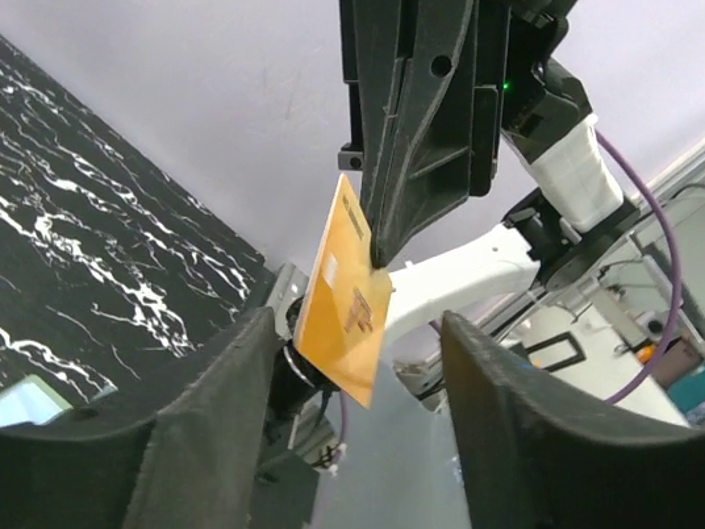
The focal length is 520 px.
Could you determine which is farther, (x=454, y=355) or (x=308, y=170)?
(x=308, y=170)

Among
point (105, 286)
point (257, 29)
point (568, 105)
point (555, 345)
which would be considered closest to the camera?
point (568, 105)

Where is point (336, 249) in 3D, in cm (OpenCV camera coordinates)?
(-0.5, -0.4, 15.1)

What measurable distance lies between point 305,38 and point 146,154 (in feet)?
0.900

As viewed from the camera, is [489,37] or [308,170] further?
[308,170]

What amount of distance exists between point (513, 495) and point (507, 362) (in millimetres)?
26

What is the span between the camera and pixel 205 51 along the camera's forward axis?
677mm

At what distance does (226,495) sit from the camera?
102mm

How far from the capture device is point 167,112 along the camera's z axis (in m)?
0.712

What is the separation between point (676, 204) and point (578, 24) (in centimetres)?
28.2

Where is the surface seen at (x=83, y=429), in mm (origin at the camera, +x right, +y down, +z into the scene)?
(-33, 20, 63)

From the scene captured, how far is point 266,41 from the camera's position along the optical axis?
26.27 inches

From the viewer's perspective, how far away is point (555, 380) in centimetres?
9.2

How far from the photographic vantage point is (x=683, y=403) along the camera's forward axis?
260.0 cm

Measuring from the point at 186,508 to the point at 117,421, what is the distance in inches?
0.77

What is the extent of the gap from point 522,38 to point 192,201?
529 millimetres

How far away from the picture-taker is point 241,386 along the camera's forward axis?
112mm

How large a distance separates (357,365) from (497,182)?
1.954ft

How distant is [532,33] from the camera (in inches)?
12.22

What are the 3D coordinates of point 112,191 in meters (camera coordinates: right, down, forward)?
(-0.280, -0.085, 0.603)

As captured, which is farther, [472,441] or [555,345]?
[555,345]

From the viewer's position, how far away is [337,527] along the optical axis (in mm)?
498

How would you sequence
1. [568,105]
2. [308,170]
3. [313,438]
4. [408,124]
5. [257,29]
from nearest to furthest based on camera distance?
[408,124] → [568,105] → [313,438] → [257,29] → [308,170]
